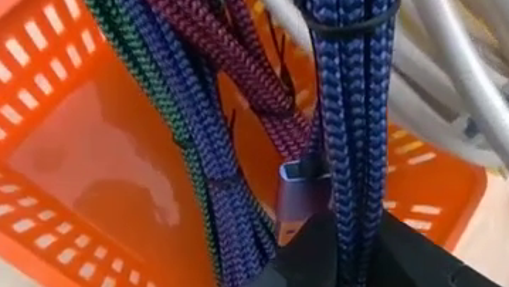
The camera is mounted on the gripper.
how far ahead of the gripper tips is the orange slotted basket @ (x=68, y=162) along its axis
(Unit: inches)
Roughly 2.1 inches.
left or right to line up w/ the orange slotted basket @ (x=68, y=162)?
The answer is left.
